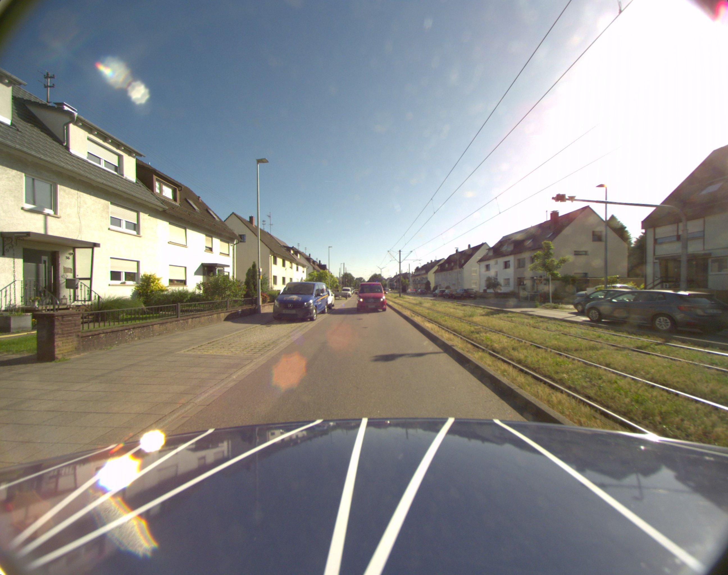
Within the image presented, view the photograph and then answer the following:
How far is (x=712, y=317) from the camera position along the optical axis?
7.44 m

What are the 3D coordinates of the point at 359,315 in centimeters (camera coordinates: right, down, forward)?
(-32, 150, 1490)

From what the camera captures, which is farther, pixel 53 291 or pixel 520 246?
pixel 520 246

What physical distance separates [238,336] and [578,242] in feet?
127

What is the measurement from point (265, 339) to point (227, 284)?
19.5 feet

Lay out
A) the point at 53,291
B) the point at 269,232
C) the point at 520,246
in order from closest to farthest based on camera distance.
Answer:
1. the point at 53,291
2. the point at 520,246
3. the point at 269,232

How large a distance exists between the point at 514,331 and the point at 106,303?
54.1ft

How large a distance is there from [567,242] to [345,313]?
30979 millimetres

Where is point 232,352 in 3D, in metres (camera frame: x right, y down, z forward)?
(-3.45, 1.61, 6.66)

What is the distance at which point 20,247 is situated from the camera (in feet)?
29.4

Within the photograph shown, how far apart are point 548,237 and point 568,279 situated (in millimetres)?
8251

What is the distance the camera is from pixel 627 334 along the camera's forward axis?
8504 millimetres

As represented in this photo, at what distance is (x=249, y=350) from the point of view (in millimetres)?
6885

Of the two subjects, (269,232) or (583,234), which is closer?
(583,234)

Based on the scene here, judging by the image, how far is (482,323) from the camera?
11649 mm

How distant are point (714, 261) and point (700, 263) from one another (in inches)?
31.5

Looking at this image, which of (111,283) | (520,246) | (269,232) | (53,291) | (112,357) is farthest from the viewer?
(269,232)

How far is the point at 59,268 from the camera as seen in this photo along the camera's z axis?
33.3 feet

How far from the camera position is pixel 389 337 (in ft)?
28.6

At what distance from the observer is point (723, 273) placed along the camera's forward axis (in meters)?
16.5

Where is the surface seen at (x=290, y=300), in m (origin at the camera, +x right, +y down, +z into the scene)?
(-3.41, 0.45, 11.57)

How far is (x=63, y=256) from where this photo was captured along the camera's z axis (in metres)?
10.2

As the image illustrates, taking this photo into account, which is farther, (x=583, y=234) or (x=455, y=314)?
(x=583, y=234)
